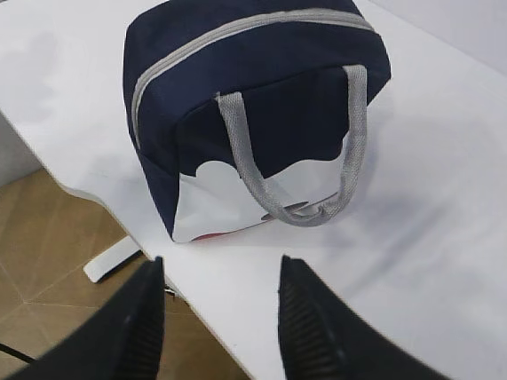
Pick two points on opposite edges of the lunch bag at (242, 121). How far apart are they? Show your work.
Real size ≈ 20.7 cm
Endpoints: (128, 121), (366, 121)
Size in the image = 366 − 128 = 238 px
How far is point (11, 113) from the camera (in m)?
0.596
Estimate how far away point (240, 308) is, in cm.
43.8
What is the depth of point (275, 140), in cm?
35.9
